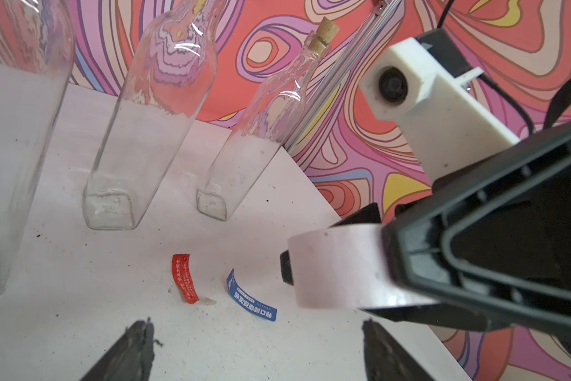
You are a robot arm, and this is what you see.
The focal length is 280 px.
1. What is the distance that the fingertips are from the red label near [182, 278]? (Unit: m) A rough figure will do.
0.23
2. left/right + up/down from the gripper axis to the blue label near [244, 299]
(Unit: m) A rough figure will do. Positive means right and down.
-0.01, 0.18
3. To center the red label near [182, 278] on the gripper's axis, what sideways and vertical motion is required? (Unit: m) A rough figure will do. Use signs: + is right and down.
-0.08, 0.14
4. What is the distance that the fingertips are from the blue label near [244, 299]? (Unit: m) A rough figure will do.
0.25
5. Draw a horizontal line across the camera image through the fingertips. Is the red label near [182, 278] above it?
yes
